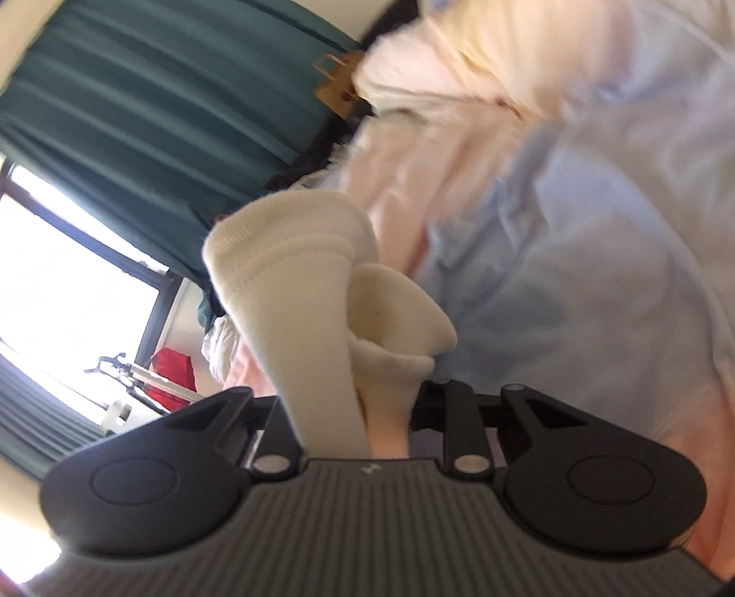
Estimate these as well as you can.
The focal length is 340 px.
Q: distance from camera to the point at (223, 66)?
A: Around 1.26 m
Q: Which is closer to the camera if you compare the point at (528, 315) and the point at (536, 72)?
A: The point at (528, 315)
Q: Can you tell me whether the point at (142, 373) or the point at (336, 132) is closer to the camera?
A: The point at (142, 373)
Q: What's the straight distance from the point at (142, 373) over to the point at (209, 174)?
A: Around 0.90 m
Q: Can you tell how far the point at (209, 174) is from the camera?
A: Around 1.35 m
